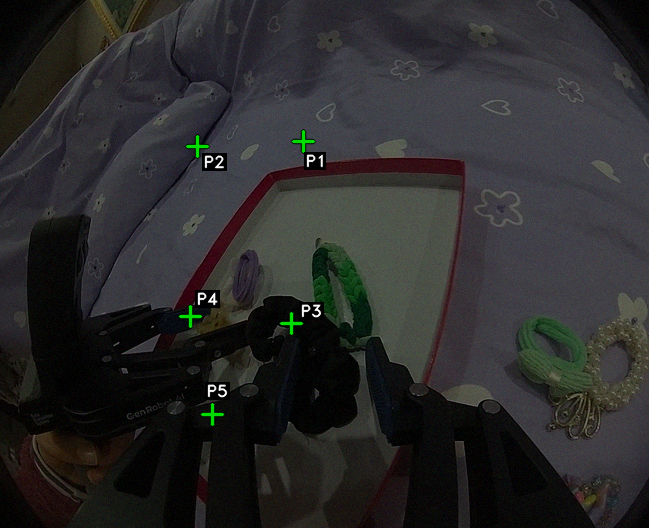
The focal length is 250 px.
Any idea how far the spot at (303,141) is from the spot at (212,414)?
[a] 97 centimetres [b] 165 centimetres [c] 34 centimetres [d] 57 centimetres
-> c
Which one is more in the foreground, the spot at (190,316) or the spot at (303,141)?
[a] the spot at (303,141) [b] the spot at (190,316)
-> b
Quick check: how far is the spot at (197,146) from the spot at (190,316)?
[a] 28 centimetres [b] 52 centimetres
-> b
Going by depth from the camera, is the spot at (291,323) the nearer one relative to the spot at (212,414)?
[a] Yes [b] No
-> b
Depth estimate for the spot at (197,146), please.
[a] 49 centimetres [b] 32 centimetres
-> a
